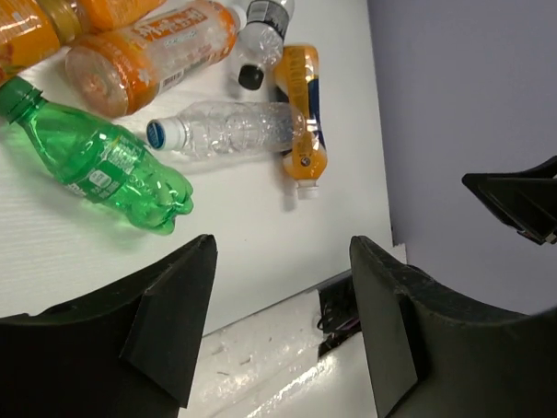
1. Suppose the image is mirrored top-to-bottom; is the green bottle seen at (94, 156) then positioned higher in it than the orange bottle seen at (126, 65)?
Yes
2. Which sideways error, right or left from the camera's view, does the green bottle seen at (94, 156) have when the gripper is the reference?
Left
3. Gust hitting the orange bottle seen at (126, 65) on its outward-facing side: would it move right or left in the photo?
Right
